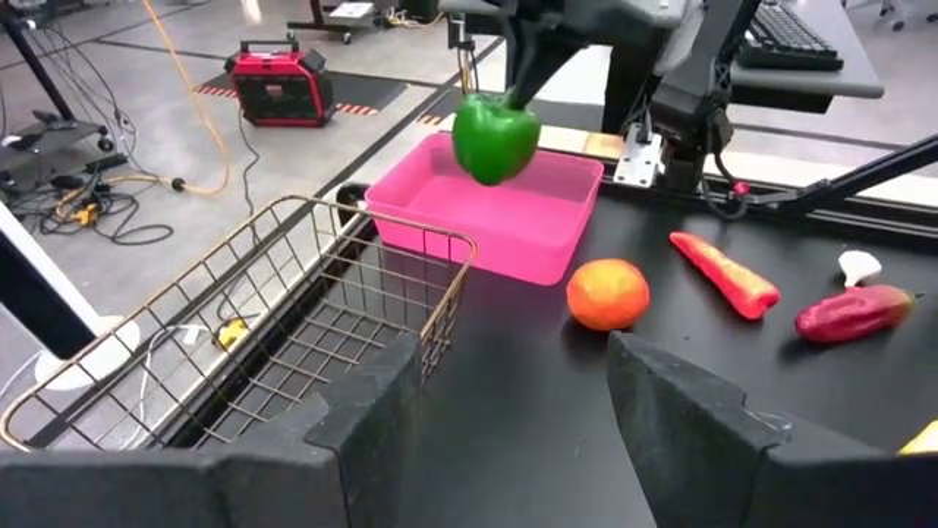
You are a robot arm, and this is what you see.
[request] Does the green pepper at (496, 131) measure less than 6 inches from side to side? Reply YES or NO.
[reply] YES
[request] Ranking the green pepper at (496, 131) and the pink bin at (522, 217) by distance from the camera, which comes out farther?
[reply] pink bin
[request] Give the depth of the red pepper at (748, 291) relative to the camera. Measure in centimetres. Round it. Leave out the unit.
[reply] 48
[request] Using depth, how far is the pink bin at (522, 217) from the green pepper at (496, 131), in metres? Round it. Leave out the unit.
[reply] 0.24
